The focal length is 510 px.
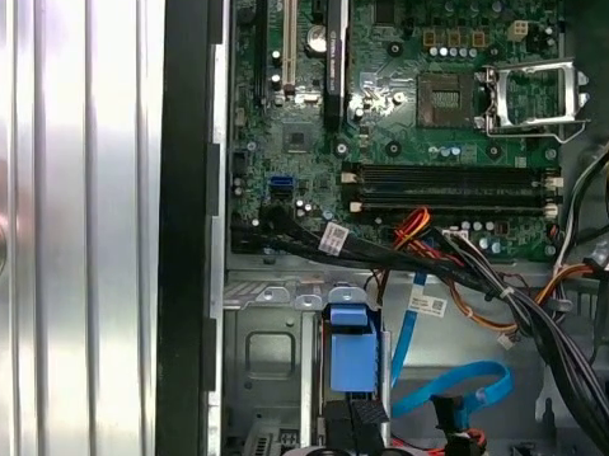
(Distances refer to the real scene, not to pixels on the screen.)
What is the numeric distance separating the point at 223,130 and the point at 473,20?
24.9cm

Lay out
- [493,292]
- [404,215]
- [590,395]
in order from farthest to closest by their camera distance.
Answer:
[404,215] > [493,292] > [590,395]

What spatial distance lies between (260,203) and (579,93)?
9.40 inches

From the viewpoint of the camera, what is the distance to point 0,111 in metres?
0.395

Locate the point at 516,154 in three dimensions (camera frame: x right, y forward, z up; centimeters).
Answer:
(15.8, 37.1, 5.5)

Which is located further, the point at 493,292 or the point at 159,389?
the point at 493,292

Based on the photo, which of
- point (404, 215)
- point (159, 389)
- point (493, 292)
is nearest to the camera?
point (159, 389)

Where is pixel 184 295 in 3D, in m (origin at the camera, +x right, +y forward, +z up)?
(-0.050, 0.215, -0.028)

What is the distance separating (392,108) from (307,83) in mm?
66

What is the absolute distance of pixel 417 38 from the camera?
14.74 inches

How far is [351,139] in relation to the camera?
0.373 meters

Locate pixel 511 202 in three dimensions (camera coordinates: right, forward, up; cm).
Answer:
(15.0, 36.1, 1.8)

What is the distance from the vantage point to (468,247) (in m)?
0.328

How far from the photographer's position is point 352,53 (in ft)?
1.232

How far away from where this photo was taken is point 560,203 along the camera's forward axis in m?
0.352

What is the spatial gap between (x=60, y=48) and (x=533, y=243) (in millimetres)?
392

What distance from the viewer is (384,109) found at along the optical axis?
373 mm

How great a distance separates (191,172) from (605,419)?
0.249 metres

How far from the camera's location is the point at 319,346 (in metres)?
0.235

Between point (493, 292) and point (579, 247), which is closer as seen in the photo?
point (493, 292)

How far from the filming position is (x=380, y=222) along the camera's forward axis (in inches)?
14.14

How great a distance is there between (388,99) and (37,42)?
27.6 cm

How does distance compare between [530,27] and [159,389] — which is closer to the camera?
[159,389]
